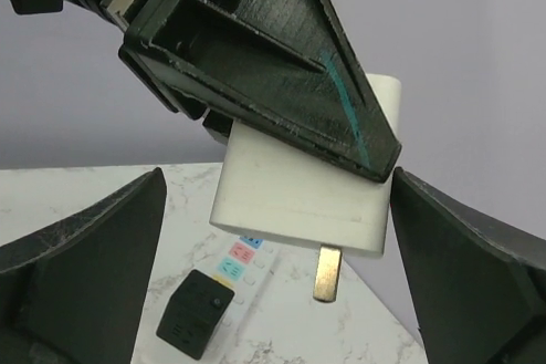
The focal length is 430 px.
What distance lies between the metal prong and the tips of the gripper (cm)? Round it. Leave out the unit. 3
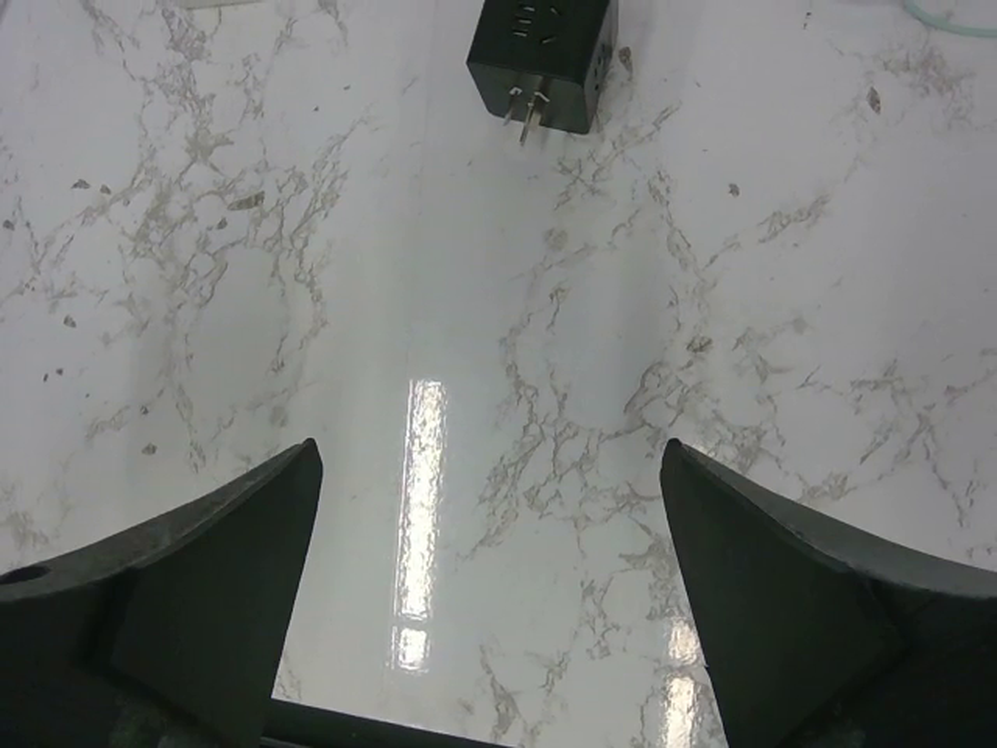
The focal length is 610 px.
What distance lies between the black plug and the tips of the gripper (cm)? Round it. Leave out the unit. 22
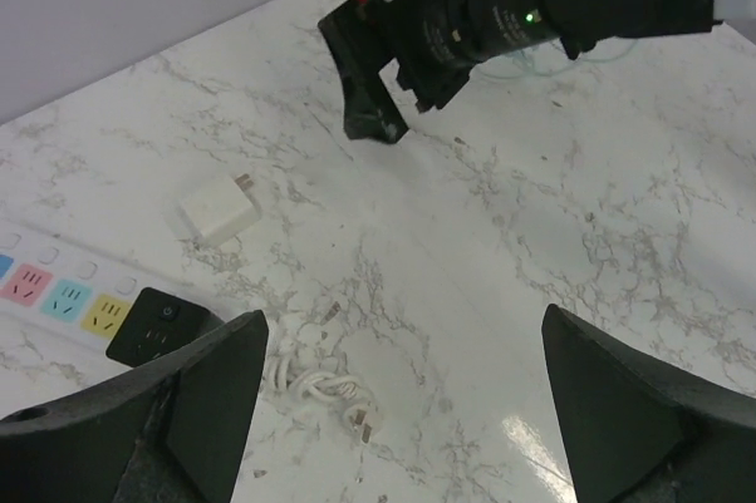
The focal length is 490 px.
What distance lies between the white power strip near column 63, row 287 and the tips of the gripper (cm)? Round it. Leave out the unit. 42
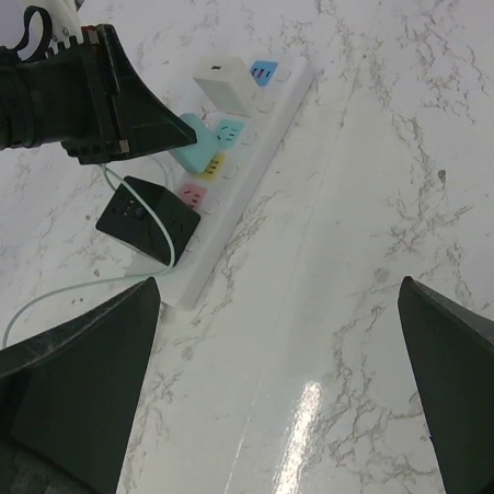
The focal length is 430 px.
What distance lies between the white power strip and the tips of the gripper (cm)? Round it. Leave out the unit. 30
